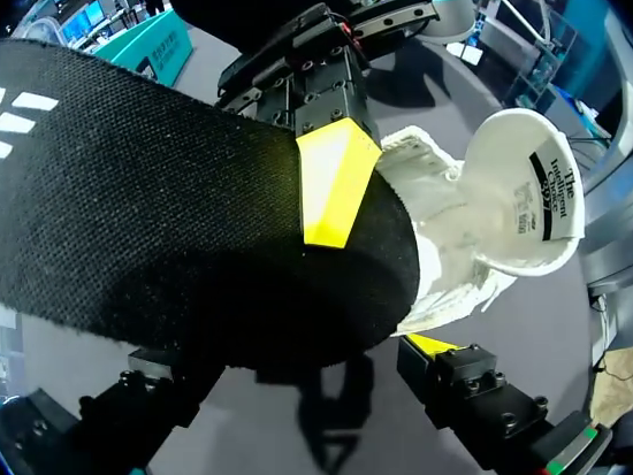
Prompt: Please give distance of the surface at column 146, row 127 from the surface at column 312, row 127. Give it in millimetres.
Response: 48 millimetres.

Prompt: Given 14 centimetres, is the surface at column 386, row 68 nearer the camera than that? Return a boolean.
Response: False

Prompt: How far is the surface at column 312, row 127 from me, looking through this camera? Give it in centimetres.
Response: 7.0 centimetres.

